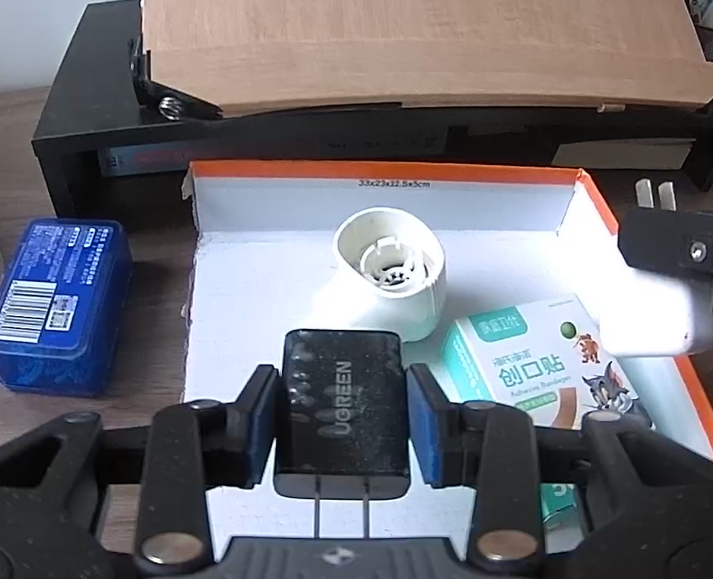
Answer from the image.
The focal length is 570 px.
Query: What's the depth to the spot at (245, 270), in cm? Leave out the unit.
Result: 30.5
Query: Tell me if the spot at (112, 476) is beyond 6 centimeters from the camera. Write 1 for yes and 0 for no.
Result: 1
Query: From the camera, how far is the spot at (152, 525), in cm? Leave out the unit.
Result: 6.6
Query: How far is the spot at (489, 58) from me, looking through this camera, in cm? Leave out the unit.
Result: 28.9
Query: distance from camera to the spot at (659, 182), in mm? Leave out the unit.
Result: 408
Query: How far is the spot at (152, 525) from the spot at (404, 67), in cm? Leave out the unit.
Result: 26.0
